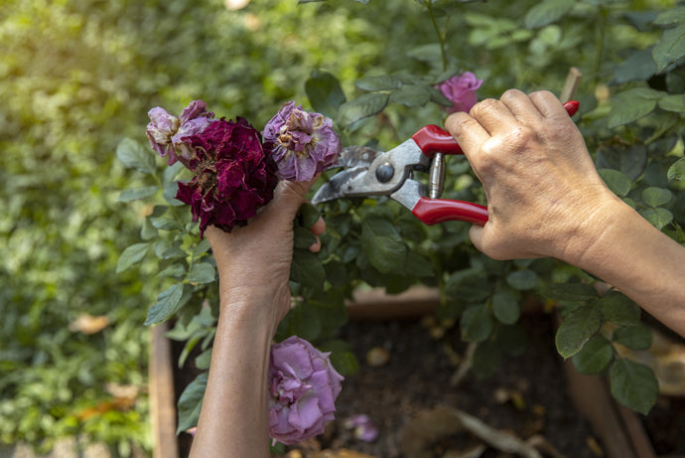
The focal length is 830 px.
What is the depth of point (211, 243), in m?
0.621
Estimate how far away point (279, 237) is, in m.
0.612
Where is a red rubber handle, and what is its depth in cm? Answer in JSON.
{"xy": [449, 144], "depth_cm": 63.2}
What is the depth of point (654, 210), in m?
0.600
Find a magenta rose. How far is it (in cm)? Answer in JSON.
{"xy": [227, 175], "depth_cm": 57.0}
